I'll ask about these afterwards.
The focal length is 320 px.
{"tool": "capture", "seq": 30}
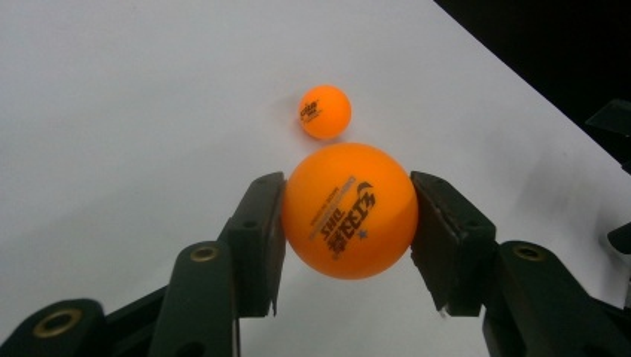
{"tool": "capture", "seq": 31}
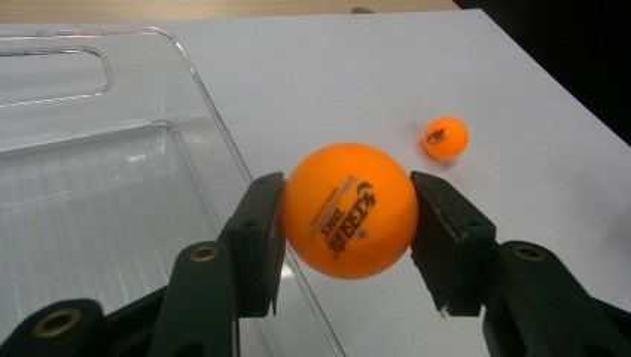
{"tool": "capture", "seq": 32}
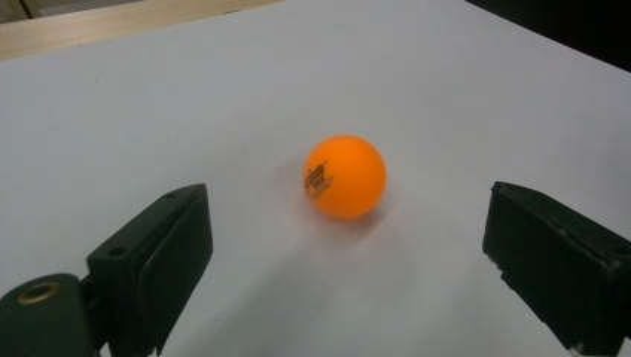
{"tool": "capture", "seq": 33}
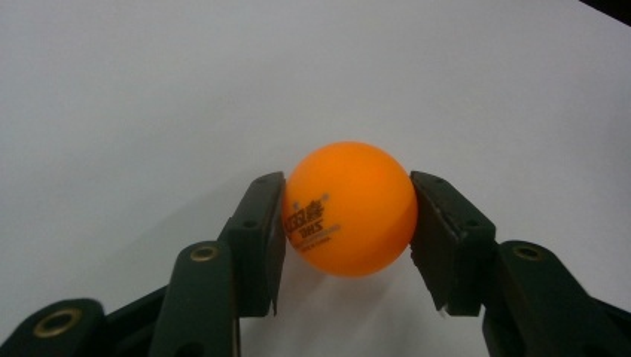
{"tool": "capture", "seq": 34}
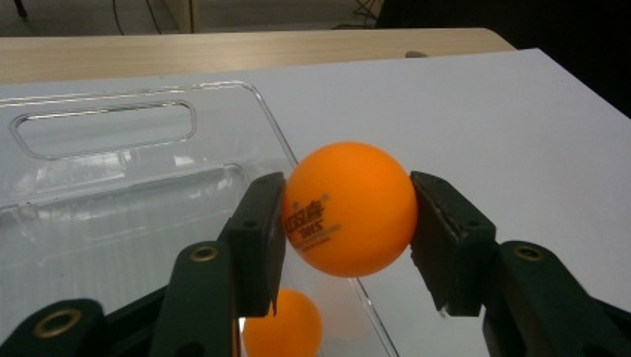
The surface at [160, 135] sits 0.249 m from the camera.
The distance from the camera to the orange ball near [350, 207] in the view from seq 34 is 0.073 m.
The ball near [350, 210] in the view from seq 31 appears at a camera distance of 0.069 m.
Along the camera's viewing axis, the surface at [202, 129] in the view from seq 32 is 0.191 m out.
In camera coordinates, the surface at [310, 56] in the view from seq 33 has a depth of 0.188 m.
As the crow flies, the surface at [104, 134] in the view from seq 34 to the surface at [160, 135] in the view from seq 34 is 0.038 m.
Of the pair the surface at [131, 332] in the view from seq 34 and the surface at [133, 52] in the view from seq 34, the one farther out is the surface at [133, 52] in the view from seq 34.
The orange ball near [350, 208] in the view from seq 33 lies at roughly 0.067 m from the camera.
